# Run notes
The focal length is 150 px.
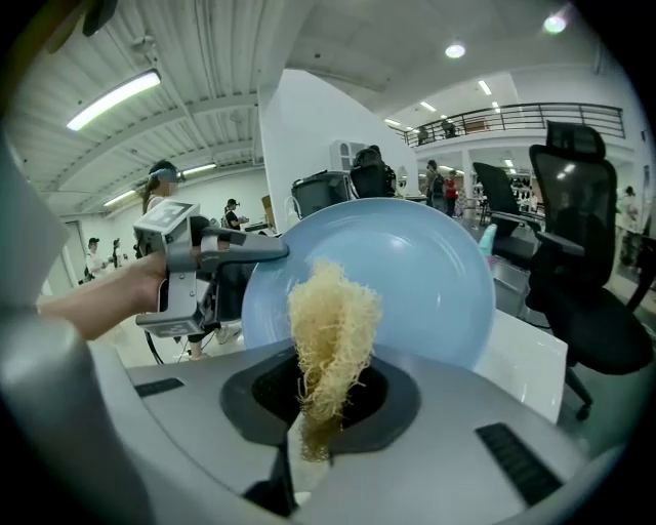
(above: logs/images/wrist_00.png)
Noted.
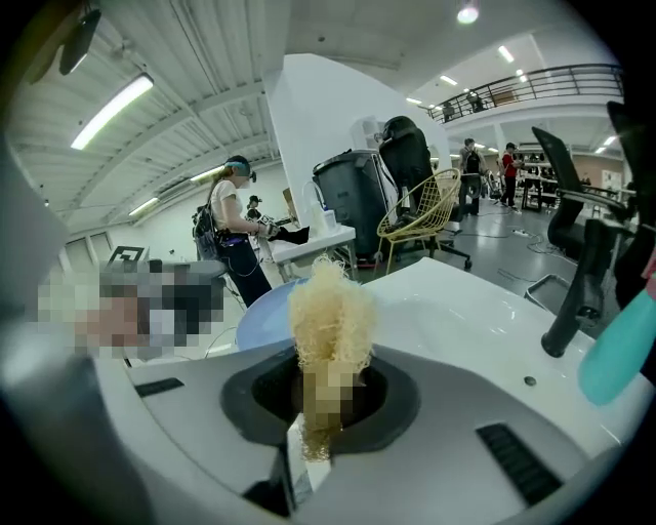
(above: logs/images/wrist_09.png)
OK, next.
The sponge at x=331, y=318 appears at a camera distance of seven centimetres.
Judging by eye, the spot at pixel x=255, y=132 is two hundred sixty-nine centimetres from the camera.
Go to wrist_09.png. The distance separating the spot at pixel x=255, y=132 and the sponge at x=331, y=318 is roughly four hundred nineteen centimetres.
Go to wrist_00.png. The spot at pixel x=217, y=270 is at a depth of sixteen centimetres.
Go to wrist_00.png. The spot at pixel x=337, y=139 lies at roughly two hundred thirty-seven centimetres from the camera.
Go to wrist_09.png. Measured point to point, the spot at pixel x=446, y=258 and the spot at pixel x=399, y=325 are one hundred twenty-four centimetres apart.
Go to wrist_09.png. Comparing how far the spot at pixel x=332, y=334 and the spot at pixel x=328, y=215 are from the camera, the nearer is the spot at pixel x=332, y=334.
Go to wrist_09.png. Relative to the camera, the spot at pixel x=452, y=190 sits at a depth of forty-eight centimetres.
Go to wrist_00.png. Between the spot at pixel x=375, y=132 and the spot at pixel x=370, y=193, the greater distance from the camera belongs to the spot at pixel x=375, y=132.
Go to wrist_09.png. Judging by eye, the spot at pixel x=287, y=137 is one hundred thirty-five centimetres from the camera.
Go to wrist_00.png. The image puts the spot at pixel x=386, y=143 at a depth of two hundred ninety-five centimetres.
